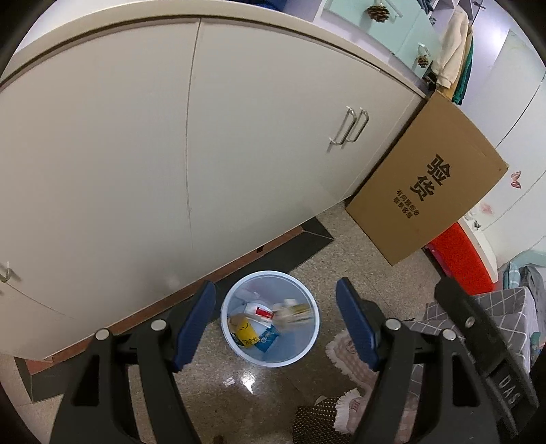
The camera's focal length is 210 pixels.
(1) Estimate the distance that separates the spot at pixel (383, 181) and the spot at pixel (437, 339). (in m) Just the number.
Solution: 0.997
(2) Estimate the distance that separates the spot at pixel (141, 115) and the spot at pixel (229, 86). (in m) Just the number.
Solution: 0.102
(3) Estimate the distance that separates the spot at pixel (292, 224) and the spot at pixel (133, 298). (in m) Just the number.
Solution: 0.633
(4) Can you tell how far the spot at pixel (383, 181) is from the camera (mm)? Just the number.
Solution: 904
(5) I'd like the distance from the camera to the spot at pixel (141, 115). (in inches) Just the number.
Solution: 6.1
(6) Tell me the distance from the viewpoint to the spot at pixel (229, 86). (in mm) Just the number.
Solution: 194
